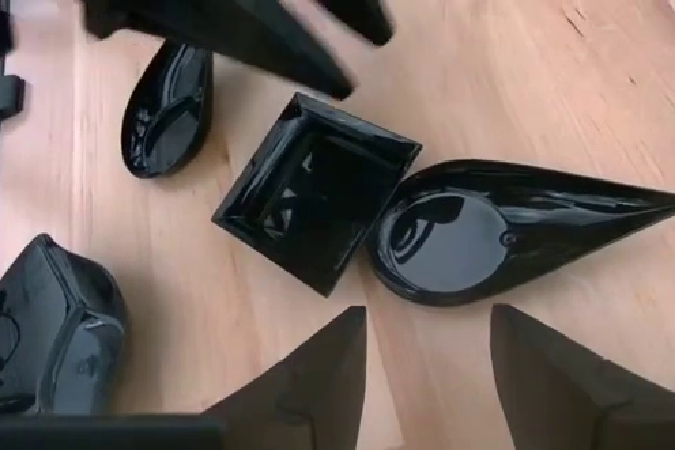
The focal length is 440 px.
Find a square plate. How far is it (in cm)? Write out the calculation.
Pixel: (316, 191)
Edge pixels: (269, 258), (361, 120)
Apparent size = √((361 - 269)² + (258 - 120)²) = 166 px
Actual size ≈ 6.2 cm
Depth = focal length × actual size / apparent size = 440 × 6.2 / 166 = 16.4 cm
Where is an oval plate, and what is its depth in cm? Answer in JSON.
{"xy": [163, 110], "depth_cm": 20.4}
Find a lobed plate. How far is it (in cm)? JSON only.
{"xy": [41, 326], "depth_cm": 17.2}
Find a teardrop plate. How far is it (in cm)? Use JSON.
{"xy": [505, 233], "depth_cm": 14.1}
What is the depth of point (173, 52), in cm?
20.5
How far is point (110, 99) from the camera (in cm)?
23.6
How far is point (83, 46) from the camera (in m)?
0.257
